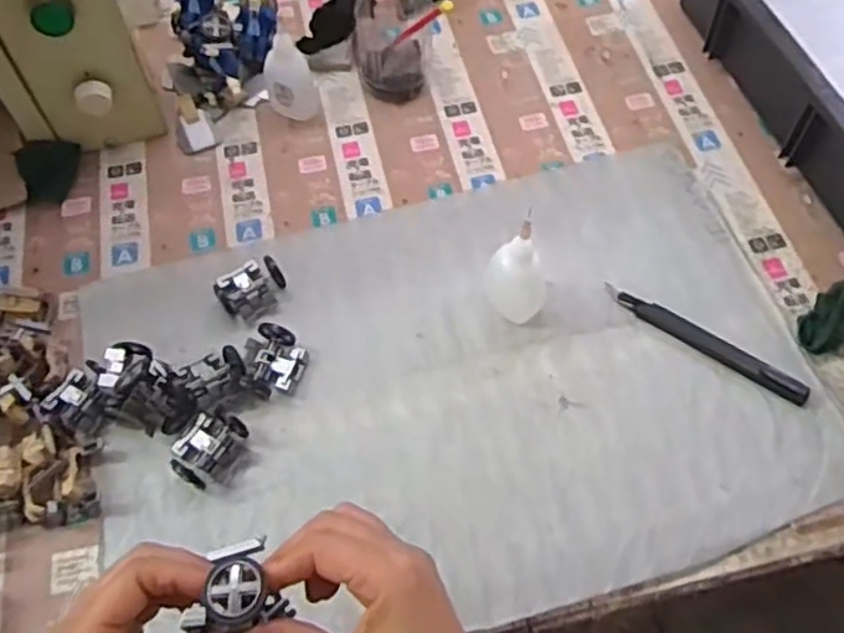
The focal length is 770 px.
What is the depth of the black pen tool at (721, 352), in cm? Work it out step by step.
Edges: (606, 288), (808, 398)
True size parallel to the image plane ≈ 16.2 cm
Size in the image = √((808 - 606)² + (398 - 288)²) = 230 px
Distance = focal length · true size / size in the image = 770 · 16.2 / 230 = 54.2 cm
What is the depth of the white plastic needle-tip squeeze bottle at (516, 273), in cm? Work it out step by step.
Edges: (529, 209), (516, 324)
True size parallel to the image plane ≈ 7.9 cm
Size in the image = √((529 - 516)² + (324 - 209)²) = 116 px
Distance = focal length · true size / size in the image = 770 · 7.9 / 116 = 52.4 cm
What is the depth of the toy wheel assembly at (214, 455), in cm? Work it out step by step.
Edges: (232, 415), (183, 480)
True size parallel to the image plane ≈ 5.4 cm
Size in the image = √((232 - 183)² + (480 - 415)²) = 81 px
Distance = focal length · true size / size in the image = 770 · 5.4 / 81 = 51.3 cm
